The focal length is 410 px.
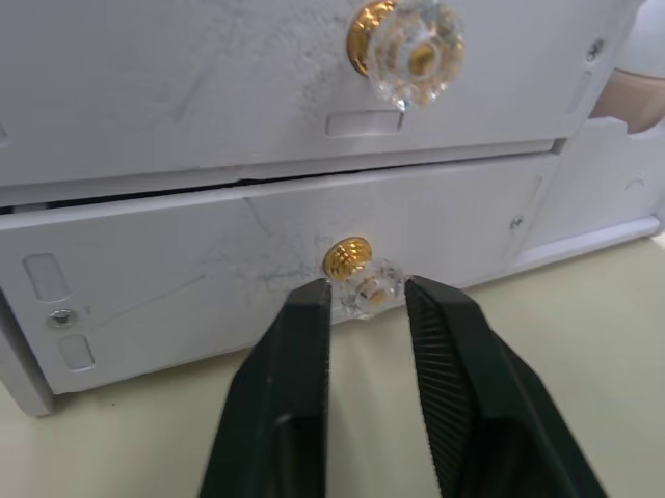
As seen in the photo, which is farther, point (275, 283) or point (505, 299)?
point (505, 299)

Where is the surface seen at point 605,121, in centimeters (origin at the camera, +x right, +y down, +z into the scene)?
(9.4, -4.3, 14.1)

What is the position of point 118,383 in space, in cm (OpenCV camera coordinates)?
(-5.9, 3.8, 11.5)

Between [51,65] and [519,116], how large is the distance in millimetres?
108

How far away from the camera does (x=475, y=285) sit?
161mm

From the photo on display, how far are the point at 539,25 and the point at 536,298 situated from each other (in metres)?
0.101

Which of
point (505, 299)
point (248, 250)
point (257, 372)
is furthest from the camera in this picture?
point (505, 299)

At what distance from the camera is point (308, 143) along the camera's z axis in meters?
0.093

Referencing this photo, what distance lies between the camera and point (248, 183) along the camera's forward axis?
0.094 meters

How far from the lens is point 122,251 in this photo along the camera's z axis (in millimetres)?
86

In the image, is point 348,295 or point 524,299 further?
point 524,299

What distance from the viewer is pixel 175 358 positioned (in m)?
0.112

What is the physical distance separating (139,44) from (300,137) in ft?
0.115

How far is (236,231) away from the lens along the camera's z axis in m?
0.095

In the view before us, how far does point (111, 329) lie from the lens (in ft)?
0.319

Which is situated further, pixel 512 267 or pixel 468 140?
pixel 512 267

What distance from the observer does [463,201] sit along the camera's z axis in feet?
0.411

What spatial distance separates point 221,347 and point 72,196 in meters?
0.057

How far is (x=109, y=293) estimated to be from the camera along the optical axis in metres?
0.091

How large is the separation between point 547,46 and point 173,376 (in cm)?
13.4

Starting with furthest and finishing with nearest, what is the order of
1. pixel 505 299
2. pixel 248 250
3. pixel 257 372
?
pixel 505 299
pixel 248 250
pixel 257 372

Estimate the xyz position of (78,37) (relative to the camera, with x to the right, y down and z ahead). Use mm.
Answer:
(-40, -33, 65)

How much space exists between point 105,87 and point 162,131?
0.037 feet
